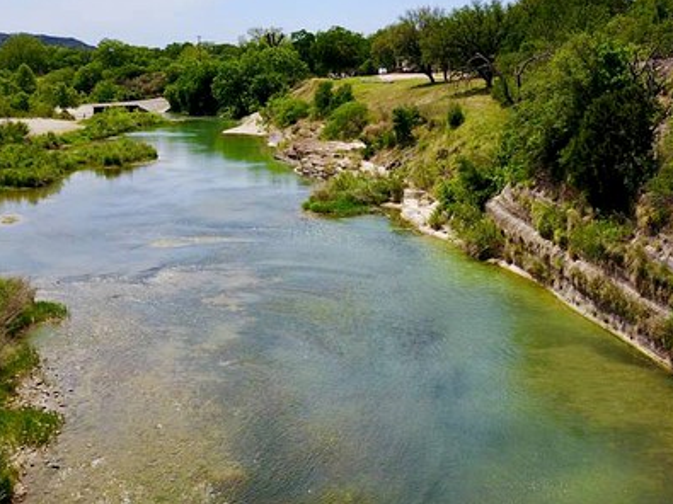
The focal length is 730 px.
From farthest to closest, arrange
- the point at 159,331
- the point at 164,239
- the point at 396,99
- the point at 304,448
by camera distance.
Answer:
the point at 396,99 > the point at 164,239 > the point at 159,331 > the point at 304,448

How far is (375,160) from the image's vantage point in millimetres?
58546

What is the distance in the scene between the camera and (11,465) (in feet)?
55.6

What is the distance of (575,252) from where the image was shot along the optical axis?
88.9 ft

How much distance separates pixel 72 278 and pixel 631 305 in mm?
22307

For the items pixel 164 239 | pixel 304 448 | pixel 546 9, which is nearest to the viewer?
pixel 304 448

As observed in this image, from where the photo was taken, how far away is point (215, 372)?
22.0m

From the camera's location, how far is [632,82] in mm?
29165

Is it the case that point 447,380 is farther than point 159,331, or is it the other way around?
point 159,331

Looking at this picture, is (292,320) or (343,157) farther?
(343,157)

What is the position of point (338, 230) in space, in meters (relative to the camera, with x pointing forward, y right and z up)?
(39.72, 0.16, 1.14)

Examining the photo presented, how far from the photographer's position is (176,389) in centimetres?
2092

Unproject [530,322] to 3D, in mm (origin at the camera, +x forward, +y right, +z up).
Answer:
(25045, 6802, -2477)

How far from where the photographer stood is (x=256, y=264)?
33.4m

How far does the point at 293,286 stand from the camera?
98.4 ft

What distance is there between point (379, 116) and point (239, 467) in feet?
181

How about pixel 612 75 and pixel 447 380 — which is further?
pixel 612 75

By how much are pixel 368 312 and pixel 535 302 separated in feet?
21.0

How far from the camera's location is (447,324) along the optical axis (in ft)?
82.8

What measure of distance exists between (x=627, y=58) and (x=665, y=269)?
1239 cm

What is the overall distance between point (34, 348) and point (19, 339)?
858mm

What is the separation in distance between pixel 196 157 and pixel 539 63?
36875 millimetres

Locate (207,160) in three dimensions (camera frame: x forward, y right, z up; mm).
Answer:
(70042, -11771, 8420)
